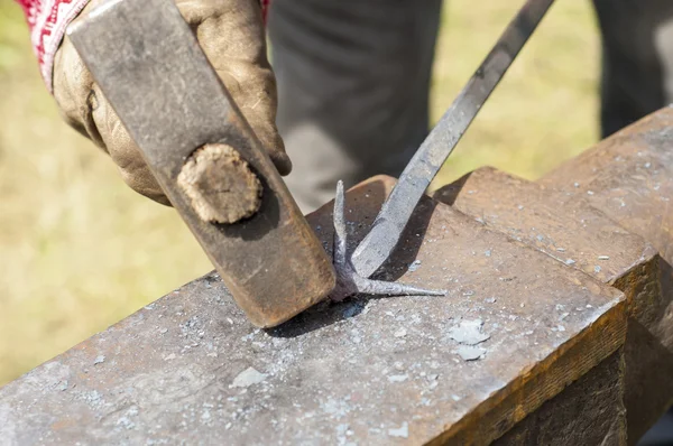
3D dist the spot at pixel (285,365) to the forked metal piece @ (350,272) (cm): 5.0
the forked metal piece z distance from camera (cm): 52.2
the spot at pixel (312,323) z-depth (cm): 51.7
the spot at pixel (496,198) depth estimate (cm): 58.6
distance from camera to the spot at pixel (94,110) (cm): 56.9
